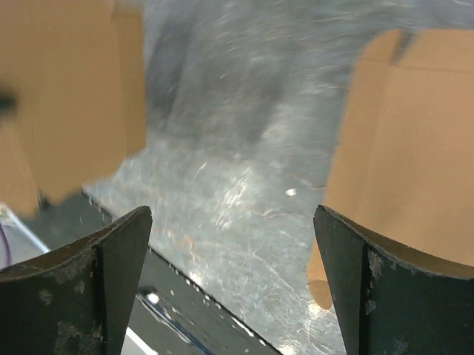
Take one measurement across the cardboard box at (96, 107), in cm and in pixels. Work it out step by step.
Actual span ≈ 10.2 cm
Edges: (17, 107), (144, 107)
Span in the image = 144 - 17 = 127 px
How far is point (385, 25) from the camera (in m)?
0.234
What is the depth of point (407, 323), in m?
0.071
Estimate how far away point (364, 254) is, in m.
0.094
